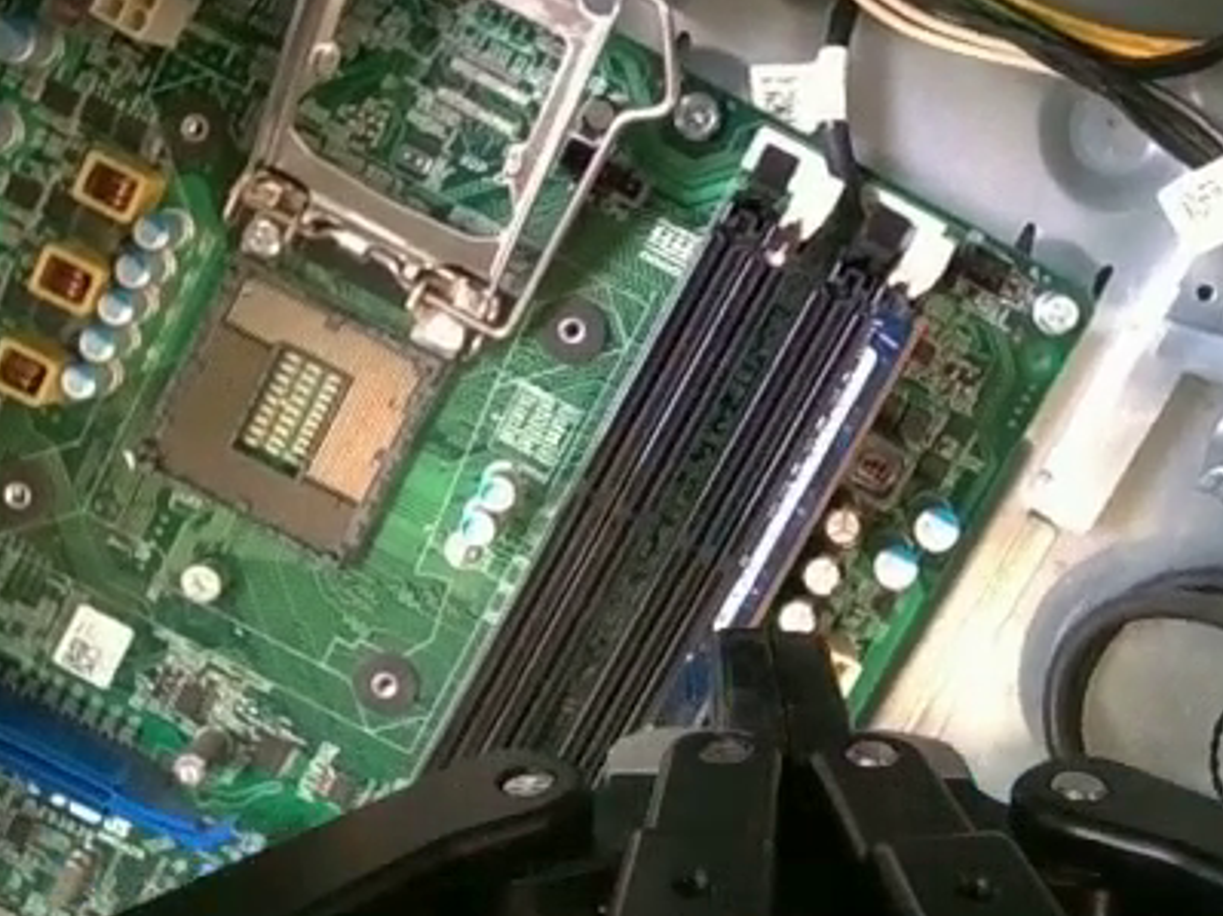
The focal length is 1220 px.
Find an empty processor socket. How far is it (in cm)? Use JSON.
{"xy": [332, 399], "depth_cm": 21.7}
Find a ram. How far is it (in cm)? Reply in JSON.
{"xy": [813, 464], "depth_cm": 20.4}
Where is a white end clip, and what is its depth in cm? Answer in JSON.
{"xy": [914, 246], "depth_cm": 19.6}
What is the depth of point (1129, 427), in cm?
22.4
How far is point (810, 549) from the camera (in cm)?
21.2
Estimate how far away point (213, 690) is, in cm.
22.4
